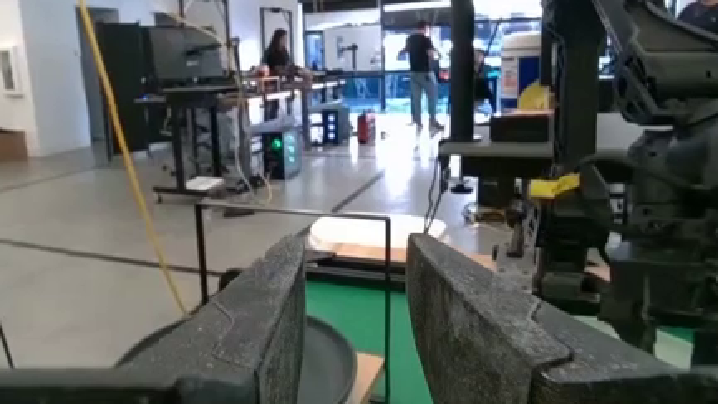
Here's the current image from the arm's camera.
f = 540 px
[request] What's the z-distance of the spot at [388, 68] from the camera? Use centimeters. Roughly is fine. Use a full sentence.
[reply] The spot at [388, 68] is at a depth of 555 cm.
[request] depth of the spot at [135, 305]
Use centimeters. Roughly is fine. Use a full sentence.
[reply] In this image, the depth of the spot at [135, 305] is roughly 271 cm.
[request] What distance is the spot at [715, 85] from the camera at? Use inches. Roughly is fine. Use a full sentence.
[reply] The z-distance from the camera to the spot at [715, 85] is 17 in.
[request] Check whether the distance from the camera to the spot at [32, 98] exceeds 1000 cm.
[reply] No.
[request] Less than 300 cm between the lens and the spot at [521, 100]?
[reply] Yes.
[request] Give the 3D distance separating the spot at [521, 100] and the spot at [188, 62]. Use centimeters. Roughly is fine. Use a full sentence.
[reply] The Euclidean distance from the spot at [521, 100] to the spot at [188, 62] measures 378 cm.
